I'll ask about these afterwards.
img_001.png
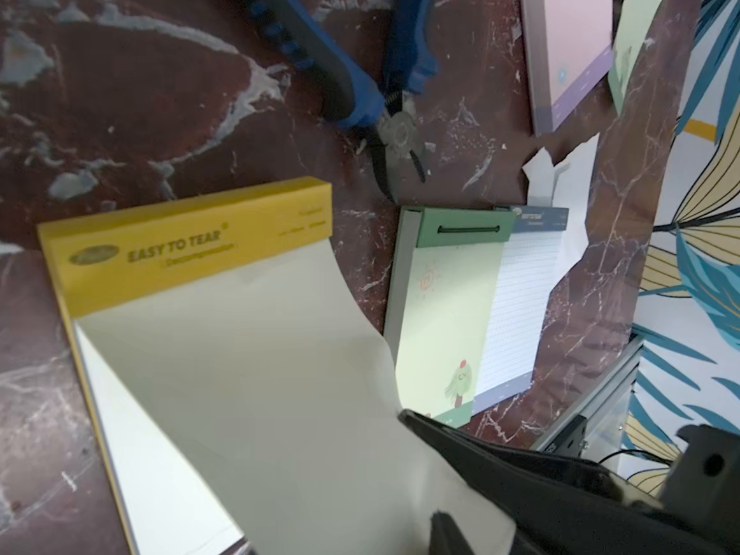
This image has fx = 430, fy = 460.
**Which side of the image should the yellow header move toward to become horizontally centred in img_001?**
right

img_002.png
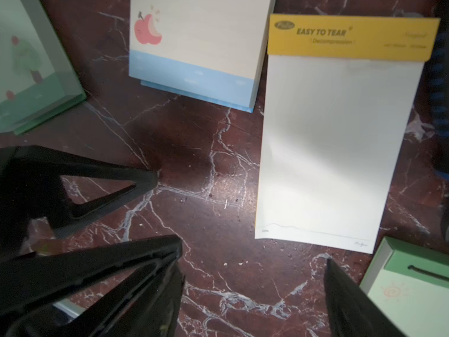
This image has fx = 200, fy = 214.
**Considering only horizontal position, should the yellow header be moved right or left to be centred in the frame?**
left

